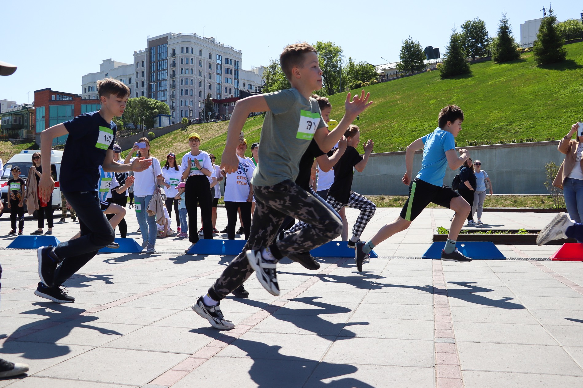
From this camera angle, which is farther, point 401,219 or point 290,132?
point 401,219

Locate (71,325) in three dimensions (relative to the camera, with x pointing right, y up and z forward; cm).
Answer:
(-161, -97, 358)

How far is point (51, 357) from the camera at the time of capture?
2.84 meters

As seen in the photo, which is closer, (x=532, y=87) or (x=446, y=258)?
(x=446, y=258)

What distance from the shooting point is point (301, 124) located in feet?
11.0

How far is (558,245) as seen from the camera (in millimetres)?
8773

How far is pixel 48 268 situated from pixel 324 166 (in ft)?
8.46

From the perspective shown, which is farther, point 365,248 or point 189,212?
point 189,212

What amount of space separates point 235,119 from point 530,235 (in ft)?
24.5

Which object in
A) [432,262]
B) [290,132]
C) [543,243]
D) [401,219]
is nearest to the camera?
[290,132]

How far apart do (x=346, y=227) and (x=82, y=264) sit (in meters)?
4.47

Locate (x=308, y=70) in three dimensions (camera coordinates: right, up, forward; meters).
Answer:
(0.12, 0.86, 3.41)

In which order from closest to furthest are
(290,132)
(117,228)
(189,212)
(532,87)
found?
(290,132) < (189,212) < (117,228) < (532,87)

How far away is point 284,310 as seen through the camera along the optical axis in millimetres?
4133

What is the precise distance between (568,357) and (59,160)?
1947 cm

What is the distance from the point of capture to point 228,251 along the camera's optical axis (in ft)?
26.5

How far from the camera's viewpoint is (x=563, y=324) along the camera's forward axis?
3580mm

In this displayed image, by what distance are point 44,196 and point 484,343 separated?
12.2ft

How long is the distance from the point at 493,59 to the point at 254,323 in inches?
2434

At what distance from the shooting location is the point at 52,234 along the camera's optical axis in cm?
1203

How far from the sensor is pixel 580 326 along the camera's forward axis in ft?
11.5

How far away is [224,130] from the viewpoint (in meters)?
69.8

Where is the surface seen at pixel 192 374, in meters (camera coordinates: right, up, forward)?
(-0.52, -0.95, 2.58)
